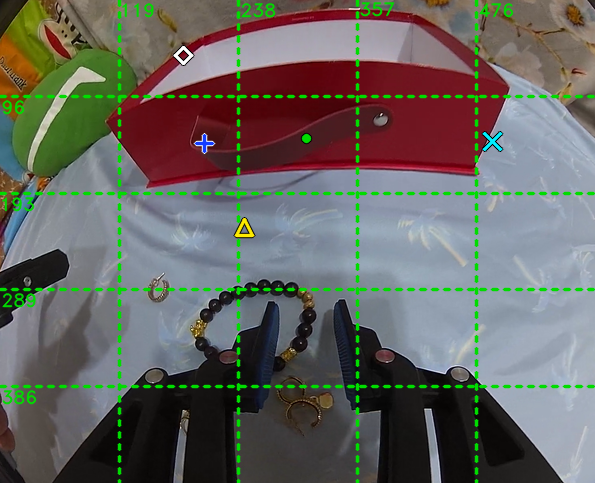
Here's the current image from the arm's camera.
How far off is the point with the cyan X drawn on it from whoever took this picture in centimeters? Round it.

Roughly 21 cm.

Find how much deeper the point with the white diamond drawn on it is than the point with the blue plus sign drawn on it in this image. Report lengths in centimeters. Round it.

Roughly 9 cm.

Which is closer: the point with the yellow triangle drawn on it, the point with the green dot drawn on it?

The point with the green dot drawn on it.

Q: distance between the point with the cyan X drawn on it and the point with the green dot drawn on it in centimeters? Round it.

Roughly 23 cm.

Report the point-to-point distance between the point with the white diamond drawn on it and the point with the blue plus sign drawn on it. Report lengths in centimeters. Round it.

Roughly 23 cm.

